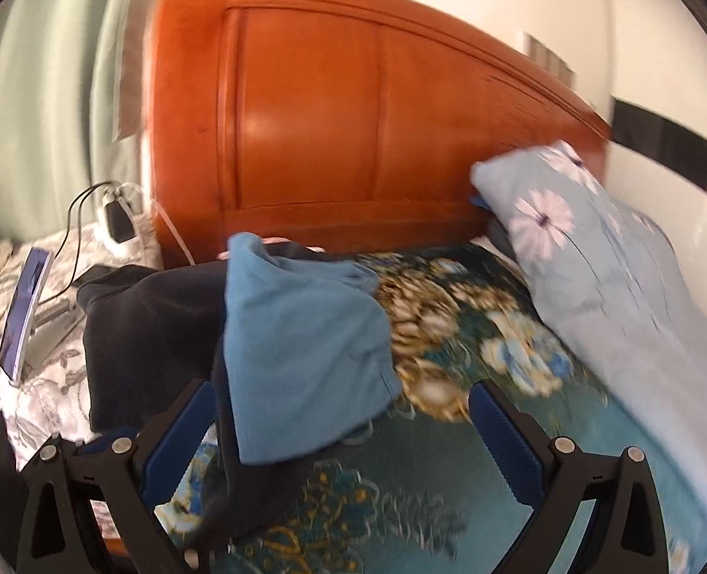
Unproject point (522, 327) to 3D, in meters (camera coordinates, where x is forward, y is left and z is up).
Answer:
(0.503, -0.320, -0.074)

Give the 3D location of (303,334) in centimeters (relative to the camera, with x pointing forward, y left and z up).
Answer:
(24.8, 4.2, -4.0)

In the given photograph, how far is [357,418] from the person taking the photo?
0.30 m

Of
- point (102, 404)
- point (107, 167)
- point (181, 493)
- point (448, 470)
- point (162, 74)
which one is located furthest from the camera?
point (107, 167)

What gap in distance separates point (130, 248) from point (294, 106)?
0.36 metres

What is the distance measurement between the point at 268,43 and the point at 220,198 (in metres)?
0.29

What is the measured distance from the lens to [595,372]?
15.63 inches

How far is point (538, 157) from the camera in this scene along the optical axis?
1.825 feet

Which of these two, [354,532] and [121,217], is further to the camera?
[121,217]

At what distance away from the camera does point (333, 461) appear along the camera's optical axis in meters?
0.27

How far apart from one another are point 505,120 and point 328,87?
1.548 feet

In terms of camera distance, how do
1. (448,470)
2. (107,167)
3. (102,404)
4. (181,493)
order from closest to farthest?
(102,404)
(181,493)
(448,470)
(107,167)

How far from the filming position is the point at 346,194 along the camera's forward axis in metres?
0.57

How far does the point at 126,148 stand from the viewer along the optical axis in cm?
47.0

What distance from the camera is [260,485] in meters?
0.20

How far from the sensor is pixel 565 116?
2.358 feet

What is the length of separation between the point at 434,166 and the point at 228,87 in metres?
0.45

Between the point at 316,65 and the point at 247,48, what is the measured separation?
4.95 inches

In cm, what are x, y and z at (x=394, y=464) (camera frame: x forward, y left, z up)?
(27.7, -4.5, -18.7)

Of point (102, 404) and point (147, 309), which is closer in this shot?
point (102, 404)

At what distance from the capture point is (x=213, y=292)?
0.29 meters

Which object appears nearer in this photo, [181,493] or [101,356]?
[101,356]

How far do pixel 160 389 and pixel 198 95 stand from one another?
1.477 ft
